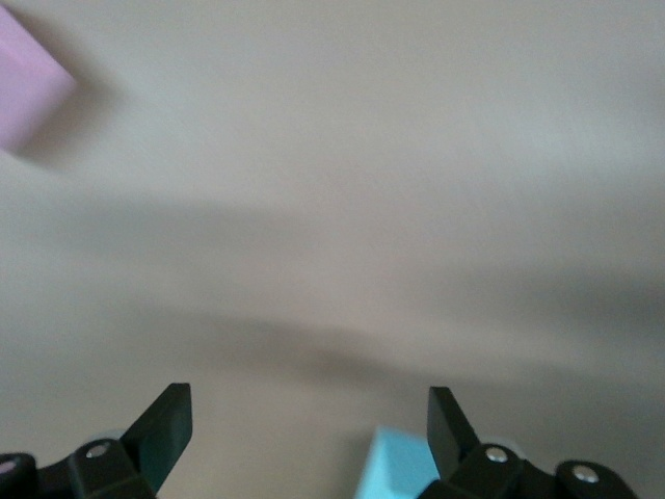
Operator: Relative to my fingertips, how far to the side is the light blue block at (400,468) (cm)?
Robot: right 4.5cm
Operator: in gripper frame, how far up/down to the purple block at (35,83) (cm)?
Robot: up 15.0cm
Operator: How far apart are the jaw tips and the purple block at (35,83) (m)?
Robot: around 0.226m
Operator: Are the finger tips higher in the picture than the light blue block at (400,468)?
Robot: yes
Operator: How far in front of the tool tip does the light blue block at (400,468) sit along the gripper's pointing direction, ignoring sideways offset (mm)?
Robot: around 46mm
